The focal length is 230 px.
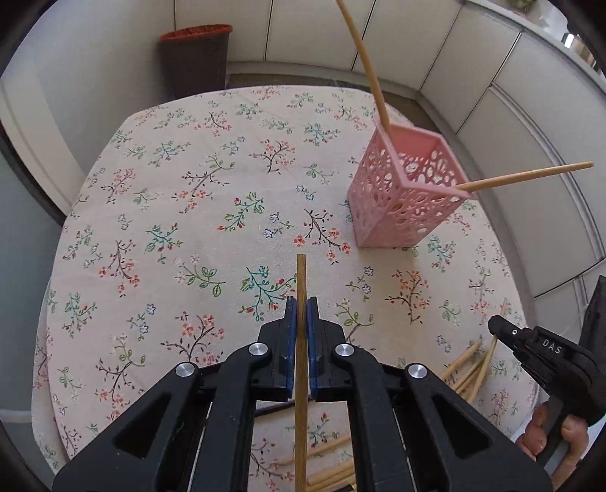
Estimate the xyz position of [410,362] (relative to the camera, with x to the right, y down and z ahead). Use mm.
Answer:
(99, 106, 181)

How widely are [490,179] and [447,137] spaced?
3.343 ft

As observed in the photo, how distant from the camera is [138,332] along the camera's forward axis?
6.02 inches

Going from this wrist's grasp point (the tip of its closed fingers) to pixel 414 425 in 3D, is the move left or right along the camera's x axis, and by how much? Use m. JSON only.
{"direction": "right", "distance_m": 0.032}

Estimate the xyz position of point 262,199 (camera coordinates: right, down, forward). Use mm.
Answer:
(-41, -49, 231)

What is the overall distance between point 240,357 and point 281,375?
0.051 ft

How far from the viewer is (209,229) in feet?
0.68

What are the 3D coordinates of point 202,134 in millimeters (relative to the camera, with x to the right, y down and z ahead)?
(-131, -148, 260)

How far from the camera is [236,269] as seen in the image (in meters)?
0.20

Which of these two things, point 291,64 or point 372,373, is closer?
point 372,373

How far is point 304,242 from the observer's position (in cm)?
21.8

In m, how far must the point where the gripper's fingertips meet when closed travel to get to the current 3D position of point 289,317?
0.03

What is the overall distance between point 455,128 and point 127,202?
44.87 inches

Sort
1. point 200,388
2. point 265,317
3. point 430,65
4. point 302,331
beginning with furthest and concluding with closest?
point 430,65 > point 265,317 > point 302,331 > point 200,388

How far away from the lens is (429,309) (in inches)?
8.16

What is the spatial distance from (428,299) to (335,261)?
10.8 cm

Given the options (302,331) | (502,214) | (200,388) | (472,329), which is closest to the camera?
(200,388)

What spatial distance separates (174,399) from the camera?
4.9 cm

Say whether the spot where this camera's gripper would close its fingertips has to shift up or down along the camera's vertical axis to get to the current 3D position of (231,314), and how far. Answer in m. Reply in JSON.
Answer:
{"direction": "down", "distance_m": 0.019}

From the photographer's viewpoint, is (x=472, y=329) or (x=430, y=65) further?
(x=430, y=65)

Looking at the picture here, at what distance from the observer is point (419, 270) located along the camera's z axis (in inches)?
8.90

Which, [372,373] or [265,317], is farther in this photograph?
[265,317]

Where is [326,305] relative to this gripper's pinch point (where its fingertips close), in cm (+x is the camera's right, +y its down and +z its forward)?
(2.0, 1.5, 6.4)

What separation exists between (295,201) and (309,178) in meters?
0.04

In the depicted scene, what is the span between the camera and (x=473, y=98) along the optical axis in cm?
60.9

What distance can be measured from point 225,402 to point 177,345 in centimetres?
13.8

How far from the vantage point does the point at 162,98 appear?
643mm
